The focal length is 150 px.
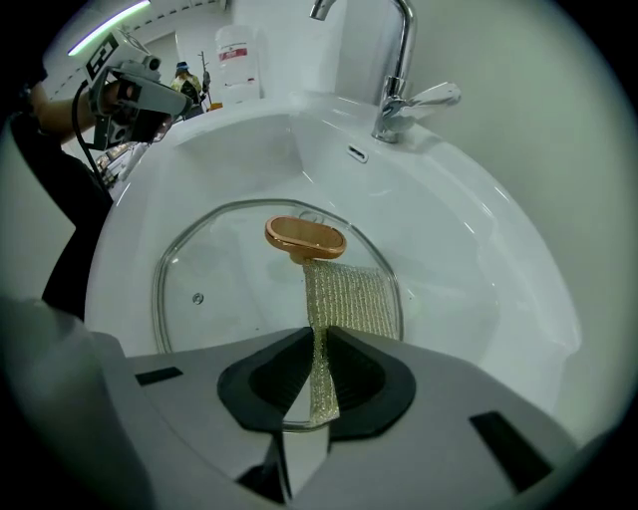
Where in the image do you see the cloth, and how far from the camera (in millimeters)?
[353,300], 127 millimeters

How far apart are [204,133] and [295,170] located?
26.7 centimetres

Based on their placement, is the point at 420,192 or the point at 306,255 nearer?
the point at 306,255

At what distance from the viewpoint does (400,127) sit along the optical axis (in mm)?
162

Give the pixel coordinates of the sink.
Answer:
(468, 250)

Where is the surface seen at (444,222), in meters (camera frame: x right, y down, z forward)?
(0.155, -0.040, 0.156)

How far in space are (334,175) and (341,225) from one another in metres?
0.106

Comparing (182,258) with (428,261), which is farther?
(182,258)

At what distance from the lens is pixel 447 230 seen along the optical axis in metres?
0.155

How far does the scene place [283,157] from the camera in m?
0.362

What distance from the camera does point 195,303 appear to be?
0.209 metres

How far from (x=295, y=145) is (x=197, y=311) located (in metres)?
0.445

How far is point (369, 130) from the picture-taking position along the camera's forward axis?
23.7 cm

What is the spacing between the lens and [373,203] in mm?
236

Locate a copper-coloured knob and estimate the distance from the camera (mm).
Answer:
(305, 237), 136 mm

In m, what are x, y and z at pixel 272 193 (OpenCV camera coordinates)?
(-0.113, -0.144, 0.332)

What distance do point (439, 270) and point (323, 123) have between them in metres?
0.350

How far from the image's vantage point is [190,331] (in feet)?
0.616

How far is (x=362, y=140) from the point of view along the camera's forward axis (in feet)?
0.714

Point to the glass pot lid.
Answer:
(229, 289)

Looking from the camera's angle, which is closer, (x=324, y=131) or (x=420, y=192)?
(x=420, y=192)
